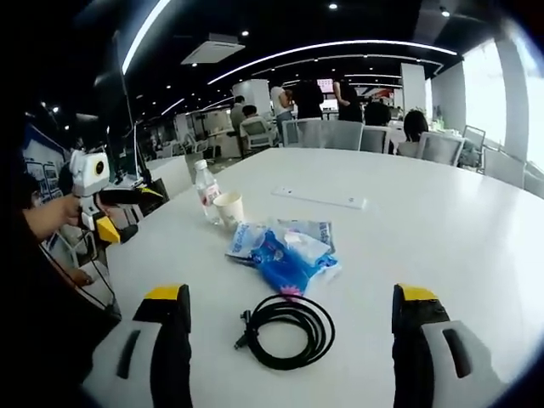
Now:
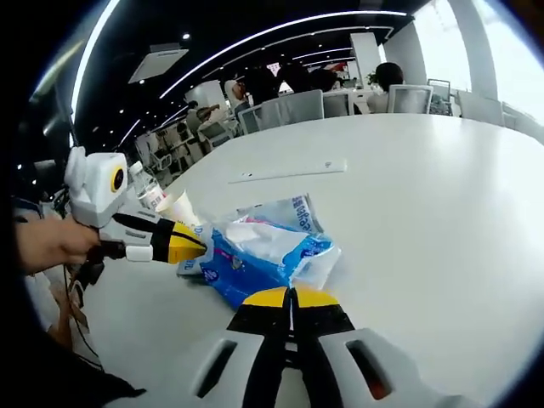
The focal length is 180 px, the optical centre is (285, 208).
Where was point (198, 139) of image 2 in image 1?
[238, 133]
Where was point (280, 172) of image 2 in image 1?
[314, 197]
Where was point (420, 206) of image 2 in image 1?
[406, 249]
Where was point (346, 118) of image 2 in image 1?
[379, 156]
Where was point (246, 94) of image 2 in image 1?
[292, 102]
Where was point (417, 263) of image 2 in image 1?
[389, 284]
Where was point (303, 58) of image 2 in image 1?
[353, 77]
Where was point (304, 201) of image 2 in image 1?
[327, 226]
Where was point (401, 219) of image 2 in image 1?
[389, 255]
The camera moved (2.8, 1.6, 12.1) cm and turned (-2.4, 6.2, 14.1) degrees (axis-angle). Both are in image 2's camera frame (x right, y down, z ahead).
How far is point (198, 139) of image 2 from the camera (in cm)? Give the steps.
Same point in image 1: (238, 133)
Lens distortion: too large to triangulate
Estimated depth ≈ 325.0 cm
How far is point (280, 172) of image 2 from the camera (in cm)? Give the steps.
Same point in image 1: (314, 197)
Lens distortion: small
Without the rotation = (314, 197) rotated by (2.4, -6.2, -14.1) degrees = (290, 185)
Disparity in y = 185 − 172 = 13 px
Pixels from centre = 185 − 208 = -23 px
Depth = (focal length × move down − pixels from centre × move ahead) / disparity = (180 × 1.6 − (-23) × 12.1) / 13 = (288 − (-278.3)) / 13 = 566.3 / 13 = 43.6 cm
